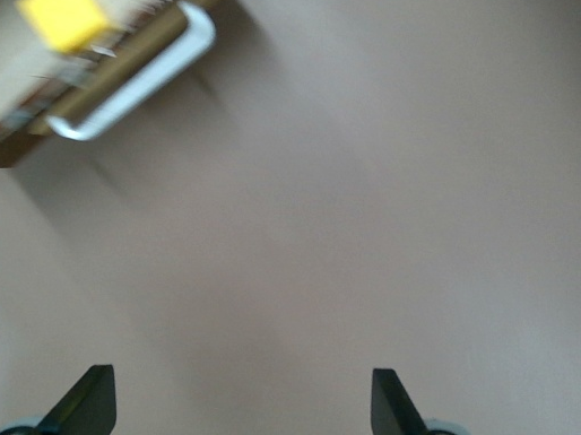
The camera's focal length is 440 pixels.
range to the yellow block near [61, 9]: 36 centimetres
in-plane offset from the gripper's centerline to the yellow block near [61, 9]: Left: 17 centimetres, then up: 21 centimetres
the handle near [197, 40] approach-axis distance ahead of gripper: 24 centimetres
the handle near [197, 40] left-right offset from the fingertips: Left: 6 centimetres
